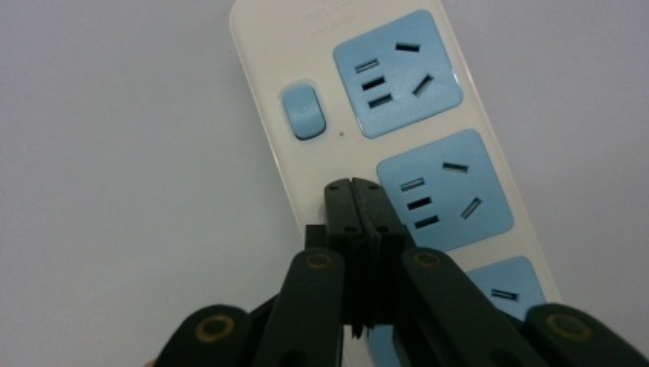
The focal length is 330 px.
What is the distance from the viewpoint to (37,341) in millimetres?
162

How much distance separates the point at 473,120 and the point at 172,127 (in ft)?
0.420

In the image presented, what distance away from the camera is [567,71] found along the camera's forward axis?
5.06 inches

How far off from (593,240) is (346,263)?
0.110 m

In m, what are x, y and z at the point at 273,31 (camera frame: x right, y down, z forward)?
(-0.018, -0.053, 0.116)

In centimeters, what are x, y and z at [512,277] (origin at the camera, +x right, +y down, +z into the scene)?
(5.8, 2.9, 10.1)

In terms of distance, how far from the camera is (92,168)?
0.160m

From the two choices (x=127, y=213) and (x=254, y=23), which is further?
(x=127, y=213)

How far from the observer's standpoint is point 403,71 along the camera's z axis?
0.354ft

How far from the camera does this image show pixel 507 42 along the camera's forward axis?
0.132m

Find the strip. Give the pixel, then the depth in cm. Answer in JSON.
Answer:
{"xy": [267, 61], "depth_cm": 11.6}

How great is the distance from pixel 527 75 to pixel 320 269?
0.119 metres

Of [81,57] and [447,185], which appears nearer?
[447,185]

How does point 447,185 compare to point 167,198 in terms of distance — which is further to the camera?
point 167,198

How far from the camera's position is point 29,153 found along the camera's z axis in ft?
0.544

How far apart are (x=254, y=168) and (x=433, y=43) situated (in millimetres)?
87

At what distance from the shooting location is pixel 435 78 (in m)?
0.106

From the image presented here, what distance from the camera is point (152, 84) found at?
15.6 centimetres

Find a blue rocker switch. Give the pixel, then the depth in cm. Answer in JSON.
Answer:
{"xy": [303, 112], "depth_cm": 11.2}
